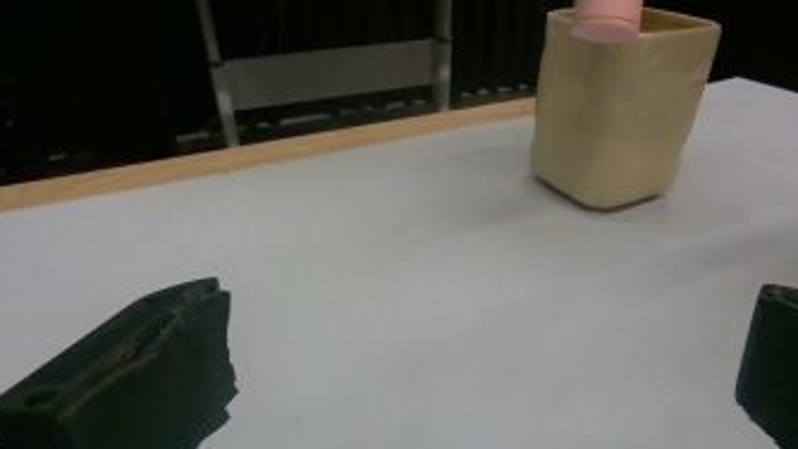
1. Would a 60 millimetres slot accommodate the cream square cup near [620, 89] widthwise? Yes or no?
No.
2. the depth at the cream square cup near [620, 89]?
29.5 centimetres.
